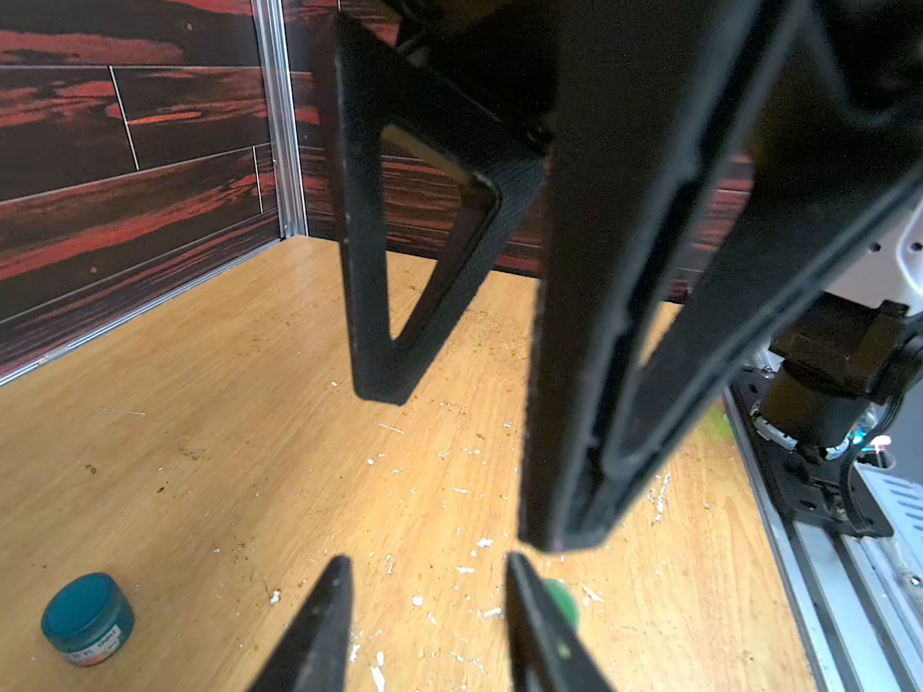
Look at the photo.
Report the depth value at the lidless green paint jar. Report lengths in centimetres. Digits only.

21.3

Give me the side offset to the lidless green paint jar, measured from the fingertips. Report lengths in centimetres.

left: 17.4

What's the vertical misalignment between the gripper heading and the lidless green paint jar, seen in the wrist cam (centimetres)?

down: 13.2

